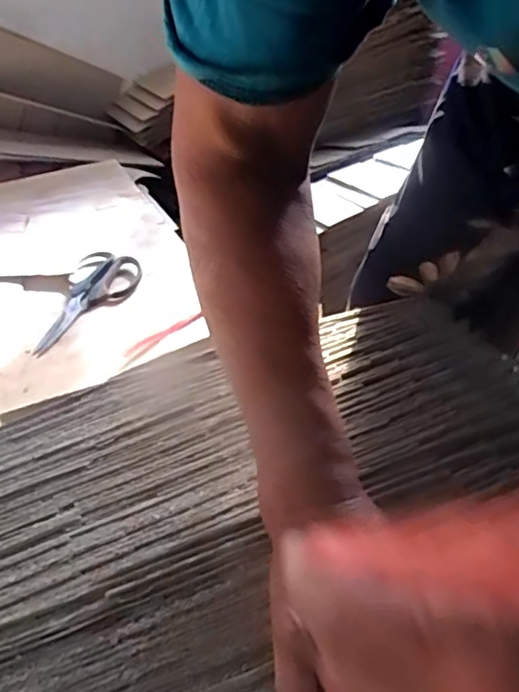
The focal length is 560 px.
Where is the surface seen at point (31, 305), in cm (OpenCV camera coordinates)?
(-27.5, -4.6, 67.4)

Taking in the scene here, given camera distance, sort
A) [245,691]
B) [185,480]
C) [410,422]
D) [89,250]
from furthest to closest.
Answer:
[89,250] → [410,422] → [185,480] → [245,691]

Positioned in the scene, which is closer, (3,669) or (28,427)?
(3,669)

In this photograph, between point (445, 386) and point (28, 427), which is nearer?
point (28, 427)

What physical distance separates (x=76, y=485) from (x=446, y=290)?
345mm

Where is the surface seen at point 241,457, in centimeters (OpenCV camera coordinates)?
(-1.2, 7.7, 37.6)

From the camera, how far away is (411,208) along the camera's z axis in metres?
0.499

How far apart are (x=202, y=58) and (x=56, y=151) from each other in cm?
76.8

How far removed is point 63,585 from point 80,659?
4.2 centimetres

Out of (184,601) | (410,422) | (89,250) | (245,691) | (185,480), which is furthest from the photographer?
(89,250)

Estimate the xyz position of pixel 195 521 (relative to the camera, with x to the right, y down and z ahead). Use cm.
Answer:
(-4.0, 10.9, 33.8)

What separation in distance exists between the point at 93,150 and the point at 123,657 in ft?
2.832

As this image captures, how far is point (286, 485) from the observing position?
305 mm

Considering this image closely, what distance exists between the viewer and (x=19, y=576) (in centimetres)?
30.5

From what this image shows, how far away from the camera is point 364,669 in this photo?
0.139 m

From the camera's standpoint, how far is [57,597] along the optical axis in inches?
11.66

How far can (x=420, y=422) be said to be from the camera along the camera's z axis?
409mm

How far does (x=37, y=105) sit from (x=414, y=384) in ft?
2.898

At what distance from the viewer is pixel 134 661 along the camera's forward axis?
0.905ft

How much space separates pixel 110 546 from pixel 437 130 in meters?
0.401

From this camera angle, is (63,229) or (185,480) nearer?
(185,480)

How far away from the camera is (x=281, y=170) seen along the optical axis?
12.00 inches

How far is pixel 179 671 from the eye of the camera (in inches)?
10.74
